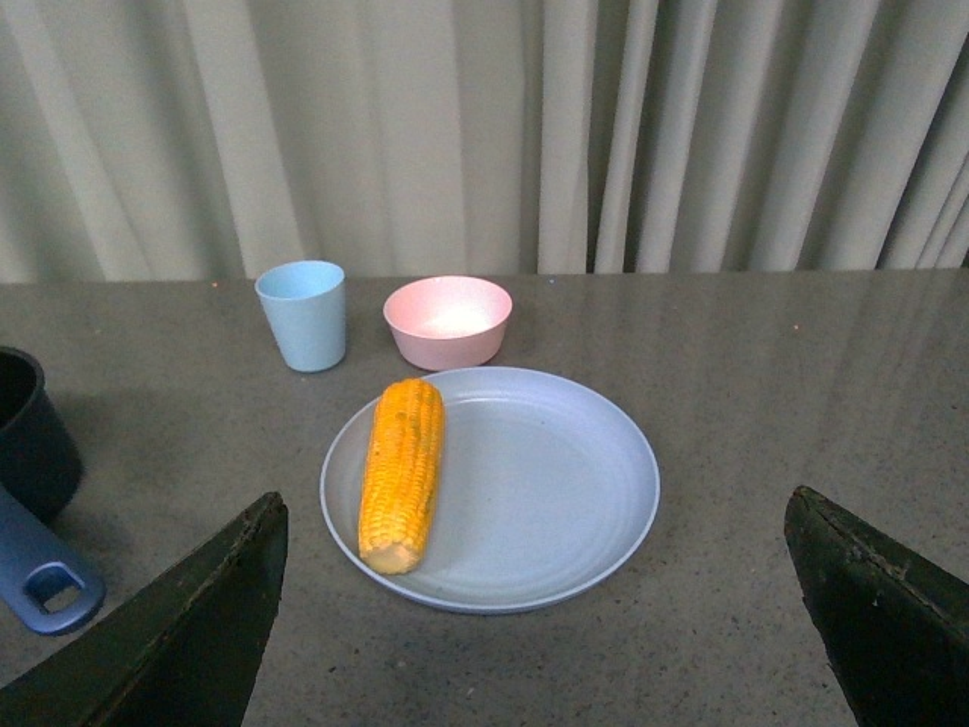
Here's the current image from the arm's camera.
Could you tell me how far to the left or right the corn at (398, 500) is from the fingers, in inches?
2.3 inches left
how far from the plate at (550, 476) are the gripper tips right now
Give it in inches.
13.2 inches
What depth does the camera see the corn at (398, 500) at, in inches?
14.0 inches
